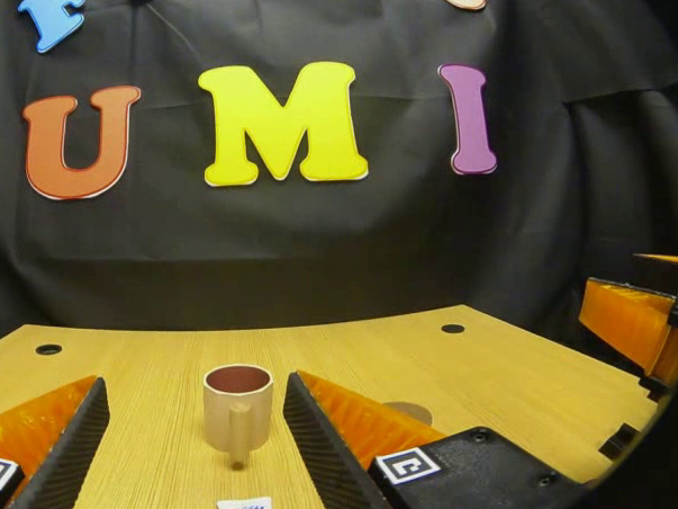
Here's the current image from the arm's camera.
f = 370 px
Is pixel (300, 234) more distant from the camera than 100cm?
A) Yes B) No
B
which is deeper pixel (414, 359) or pixel (488, 256)
A) pixel (488, 256) B) pixel (414, 359)
A
Seen from the camera, which is farther off, pixel (191, 341) or pixel (374, 246)?
A) pixel (191, 341) B) pixel (374, 246)
B
How far off is pixel (139, 310) from whoever took this picture?
A) 482.6cm B) 127.7cm C) 248.3cm D) 65.7cm
D
